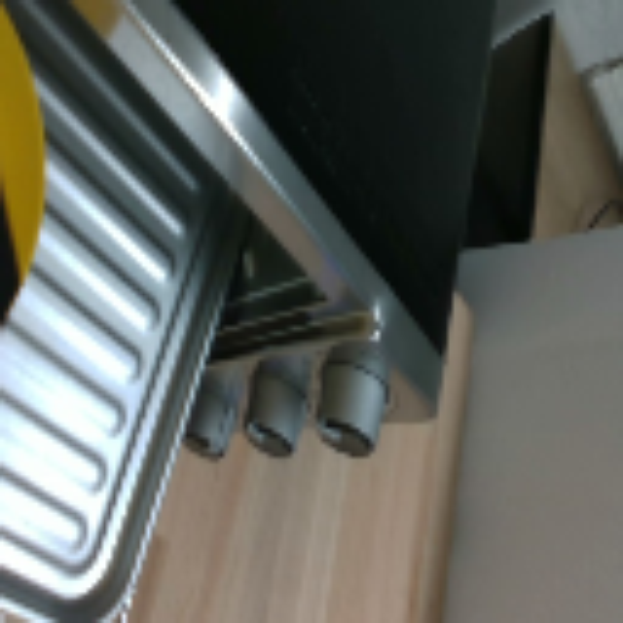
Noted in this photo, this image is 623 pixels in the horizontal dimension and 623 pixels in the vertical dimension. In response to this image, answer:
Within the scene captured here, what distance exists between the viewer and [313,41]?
0.855 feet

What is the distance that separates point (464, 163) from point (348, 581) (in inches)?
12.43

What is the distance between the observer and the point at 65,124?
296 mm

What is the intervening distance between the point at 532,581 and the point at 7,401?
519mm

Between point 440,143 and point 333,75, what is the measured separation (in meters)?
0.08

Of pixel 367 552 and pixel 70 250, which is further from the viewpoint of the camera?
pixel 367 552

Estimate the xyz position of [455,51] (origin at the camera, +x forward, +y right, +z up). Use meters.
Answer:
(0.348, 0.082, 0.111)

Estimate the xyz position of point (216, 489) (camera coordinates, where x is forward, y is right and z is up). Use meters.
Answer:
(0.452, -0.072, -0.101)

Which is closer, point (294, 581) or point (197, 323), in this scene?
point (197, 323)

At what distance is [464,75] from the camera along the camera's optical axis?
13.89 inches

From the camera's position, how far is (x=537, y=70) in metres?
1.09

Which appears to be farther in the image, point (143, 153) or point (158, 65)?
point (143, 153)

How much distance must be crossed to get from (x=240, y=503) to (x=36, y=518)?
202mm

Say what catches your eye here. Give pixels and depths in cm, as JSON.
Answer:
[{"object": "baking sheet", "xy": [99, 367], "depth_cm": 30.3}, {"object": "yellow dish", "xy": [12, 172], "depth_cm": 23.6}, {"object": "oven", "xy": [367, 148], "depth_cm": 27.9}]

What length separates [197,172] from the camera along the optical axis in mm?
339

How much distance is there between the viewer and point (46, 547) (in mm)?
283

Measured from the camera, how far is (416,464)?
62.5cm

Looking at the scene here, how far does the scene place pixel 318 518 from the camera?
20.51 inches
